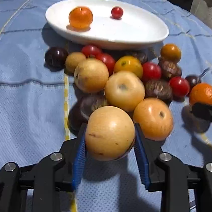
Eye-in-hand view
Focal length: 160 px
will need to grip the yellow fruit at 109,133, how wide is it
Report lengths in cm.
3.4 cm.

Give the depth of the yellow fruit at 109,133 relative to the camera. Report lengths in cm.
9.4 cm.

